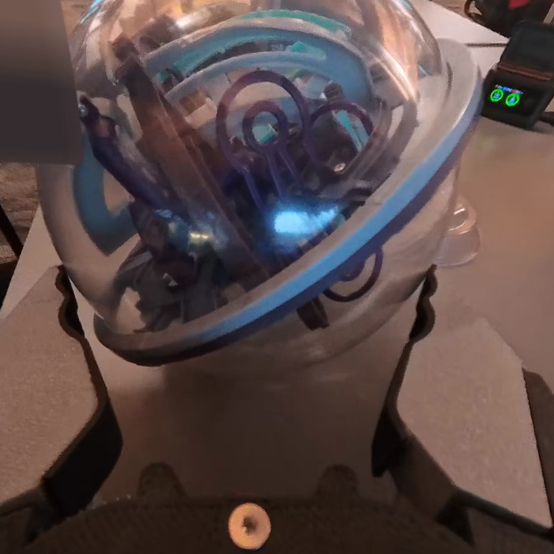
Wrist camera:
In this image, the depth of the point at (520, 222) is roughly 33.0 cm.
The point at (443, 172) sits 8.7 cm from the camera.
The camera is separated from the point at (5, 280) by 39.9 cm.
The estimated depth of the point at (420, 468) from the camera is 6.5 cm.
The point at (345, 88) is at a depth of 9.9 cm.
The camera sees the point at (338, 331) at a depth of 10.7 cm.
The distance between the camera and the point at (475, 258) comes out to 29.0 cm.
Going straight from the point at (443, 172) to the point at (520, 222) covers 30.0 cm.
